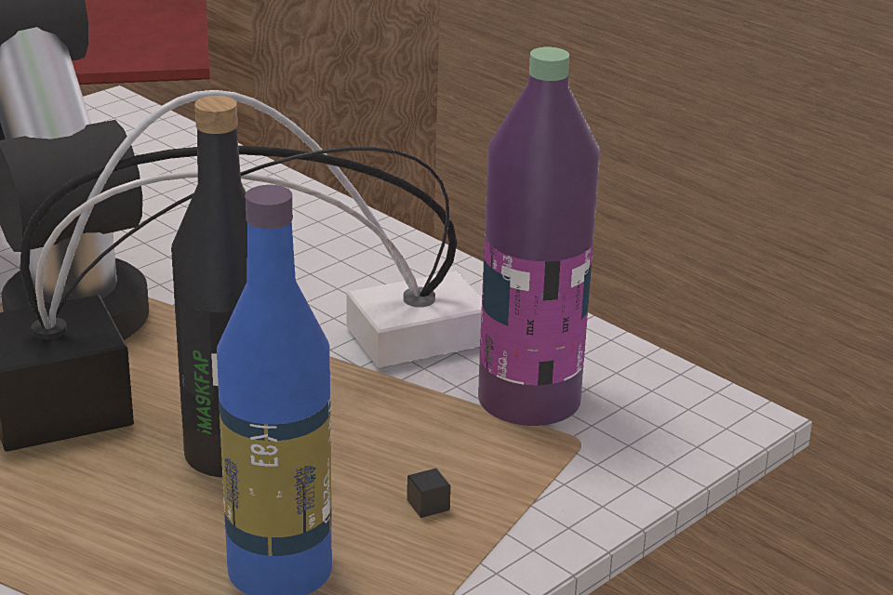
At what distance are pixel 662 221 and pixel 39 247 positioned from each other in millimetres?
2328

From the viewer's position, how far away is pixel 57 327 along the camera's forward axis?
1.34m

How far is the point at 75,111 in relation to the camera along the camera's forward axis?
143.5 centimetres

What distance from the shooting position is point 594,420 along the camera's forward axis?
139.0cm

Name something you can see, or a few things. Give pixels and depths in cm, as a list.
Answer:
- bottle (538,250): 129.6 cm

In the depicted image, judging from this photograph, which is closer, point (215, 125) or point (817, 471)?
point (215, 125)

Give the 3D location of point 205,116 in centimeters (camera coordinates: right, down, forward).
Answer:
(-17.2, -12.9, 117.8)

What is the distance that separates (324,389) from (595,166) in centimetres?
31.1

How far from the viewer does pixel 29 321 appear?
53.28 inches

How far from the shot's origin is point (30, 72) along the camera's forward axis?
1424 millimetres

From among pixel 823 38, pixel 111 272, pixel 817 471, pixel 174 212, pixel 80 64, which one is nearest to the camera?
pixel 111 272

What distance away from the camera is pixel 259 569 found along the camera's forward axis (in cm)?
116.2

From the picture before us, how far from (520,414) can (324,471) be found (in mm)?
271

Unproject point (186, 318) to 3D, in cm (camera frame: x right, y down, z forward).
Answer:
(-19.5, 1.6, 124.2)

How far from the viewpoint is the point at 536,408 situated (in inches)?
53.89

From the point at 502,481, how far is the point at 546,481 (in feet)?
0.11

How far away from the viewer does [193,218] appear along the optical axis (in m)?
1.21

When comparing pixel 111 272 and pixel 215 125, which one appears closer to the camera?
pixel 215 125
